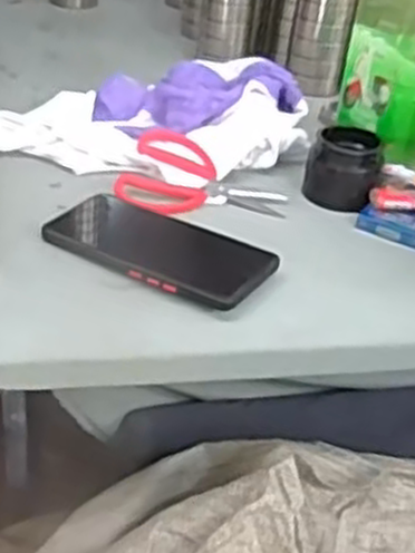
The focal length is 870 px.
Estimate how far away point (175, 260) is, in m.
0.610
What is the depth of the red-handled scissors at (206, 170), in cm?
69.9
